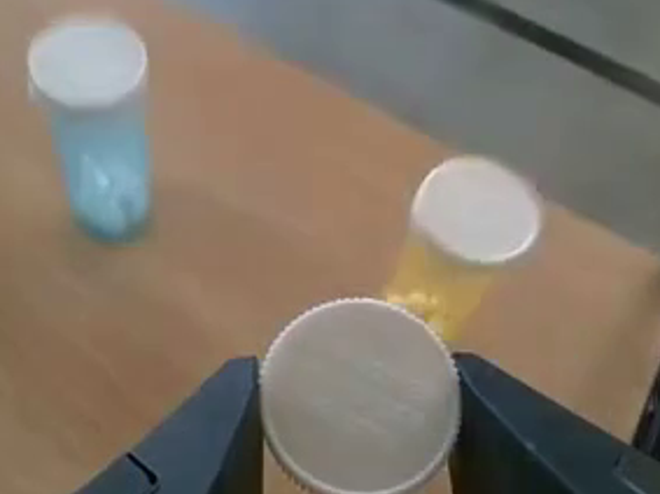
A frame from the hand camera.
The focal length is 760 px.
Can the hand, opened 5 cm, get around the light blue bottle located at x=85, y=57?
[A] Yes
[B] No
Answer: [A]
the depth at the white cap located at x=360, y=392?
[A] 2.8 cm
[B] 9.6 cm
[C] 5.2 cm
Answer: [B]
In the actual world, the light blue bottle located at x=85, y=57 is how far from the white cap located at x=360, y=392?
[A] 5.6 cm
[B] 10.9 cm
Answer: [B]
Guess how far the light blue bottle located at x=85, y=57 is from the lens.
[A] 16.8 cm
[B] 35.6 cm
[C] 3.8 cm
[D] 7.9 cm
Answer: [A]
